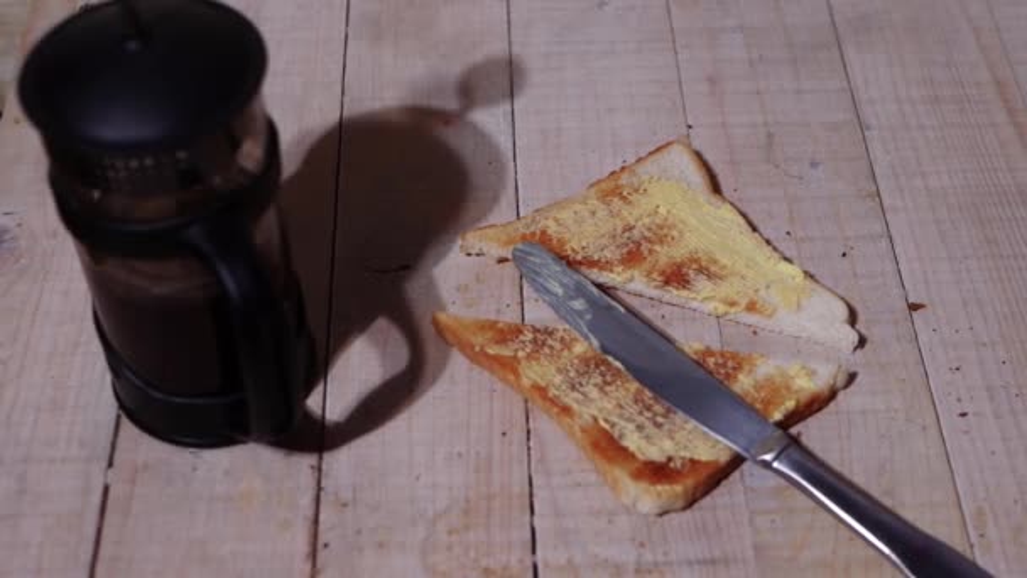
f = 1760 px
How far from the camera would you say the french press handle at (254, 325) is, in inches? Just the number.
20.9
Q: distance between the toast slice at (629, 411) and the metal knife blade at (646, 355), in inches? Just the number.
0.8
Compare the depth of the toast slice at (629, 411) and the spot at (688, 27). Which is farther?
spot at (688, 27)
